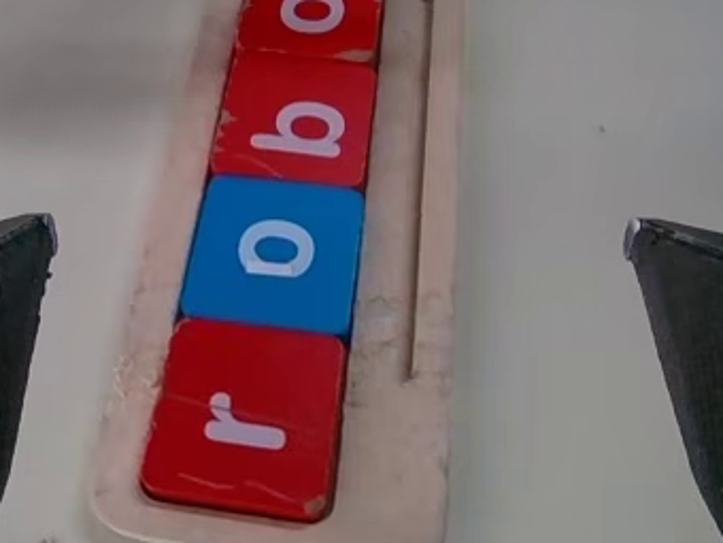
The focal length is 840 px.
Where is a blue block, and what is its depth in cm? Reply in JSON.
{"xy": [277, 243], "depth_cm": 15.8}
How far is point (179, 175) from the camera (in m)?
0.172
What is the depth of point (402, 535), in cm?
13.4
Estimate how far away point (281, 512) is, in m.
0.134
